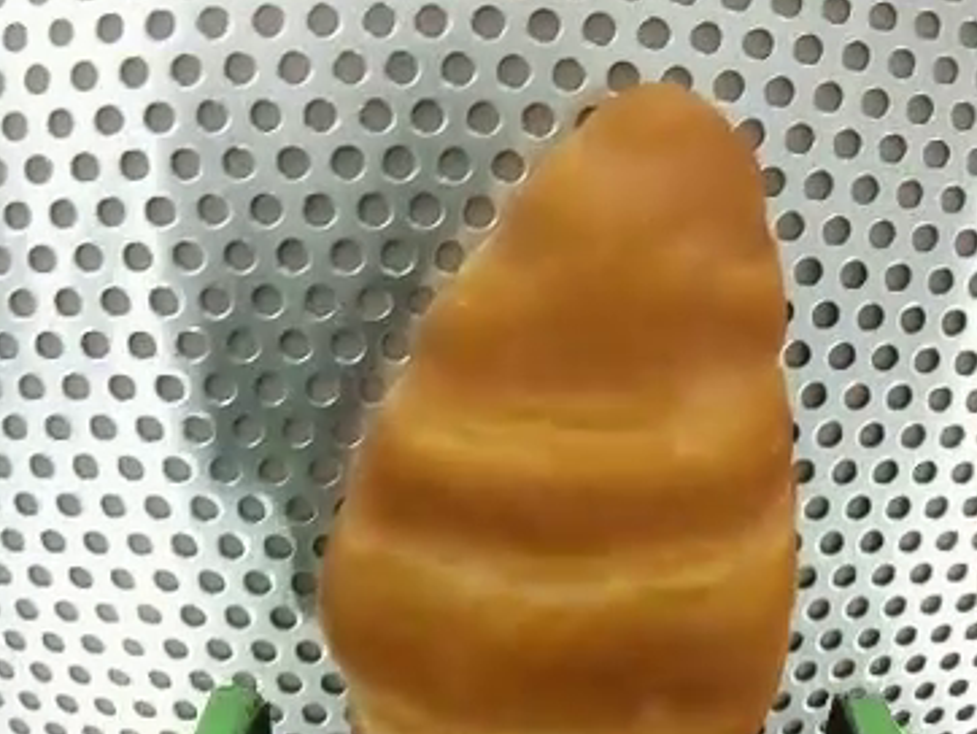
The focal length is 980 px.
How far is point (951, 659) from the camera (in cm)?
18.7
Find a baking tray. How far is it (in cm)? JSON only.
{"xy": [122, 93], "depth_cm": 13.0}
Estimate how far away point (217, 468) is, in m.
0.154
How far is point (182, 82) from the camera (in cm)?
13.1
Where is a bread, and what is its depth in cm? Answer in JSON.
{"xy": [560, 565], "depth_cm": 11.9}
